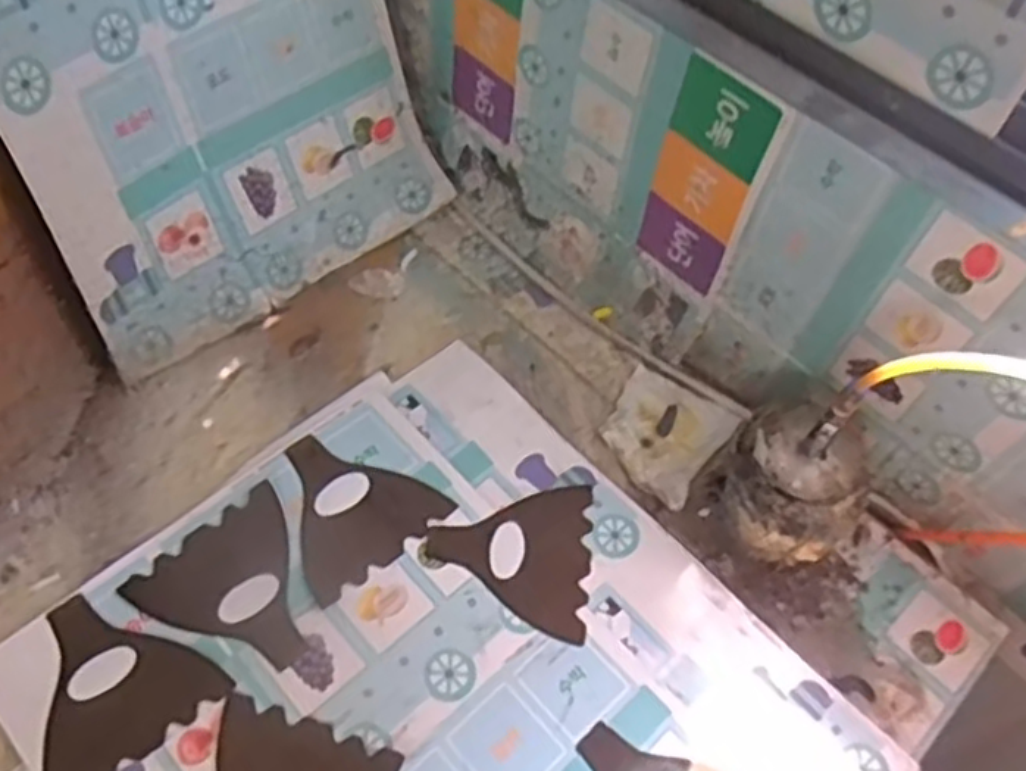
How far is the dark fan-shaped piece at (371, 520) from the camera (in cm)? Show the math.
Opposite edges: (314, 598), (453, 501)
Actual size ≈ 14.1 cm
Apparent size = √((453 - 314)² + (598 - 501)²) = 169 px
Focal length ≈ 890 px
Distance from the camera = focal length · actual size / apparent size = 890 · 14.1 / 169 = 74.3 cm
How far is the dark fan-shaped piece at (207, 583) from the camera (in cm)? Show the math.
Opposite edges: (123, 598), (274, 489)
Actual size ≈ 14.5 cm
Apparent size = √((274 - 123)² + (598 - 489)²) = 186 px
Distance from the camera = focal length · actual size / apparent size = 890 · 14.5 / 186 = 69.4 cm
